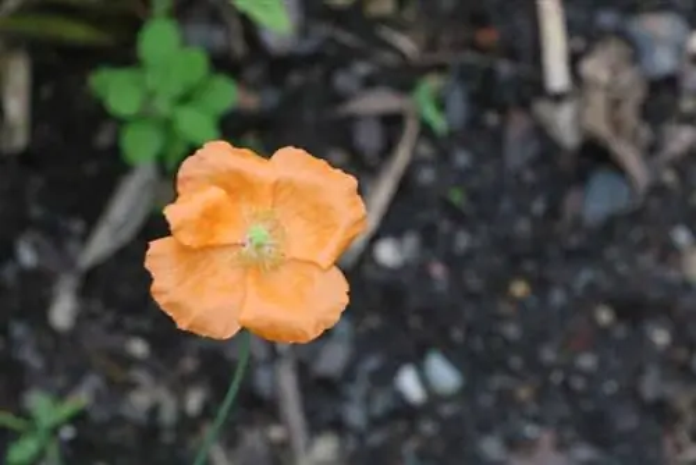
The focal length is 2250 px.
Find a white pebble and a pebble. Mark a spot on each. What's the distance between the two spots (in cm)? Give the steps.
White pebble: at (441, 375), depth ≈ 68.0 cm
Pebble: at (659, 42), depth ≈ 70.2 cm
Gap in the image plane ≈ 12.3 cm
Depth gap = 70.2 - 68.0 = 2.2 cm
Total distance = √(gap in the image plane² + depth gap²) = √(12.3² + 2.2²) = 12.5 cm
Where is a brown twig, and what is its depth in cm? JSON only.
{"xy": [386, 184], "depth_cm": 68.9}
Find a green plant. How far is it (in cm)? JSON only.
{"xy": [164, 96], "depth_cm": 64.1}
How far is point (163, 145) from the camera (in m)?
0.65
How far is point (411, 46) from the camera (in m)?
0.70
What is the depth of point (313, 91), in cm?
69.3
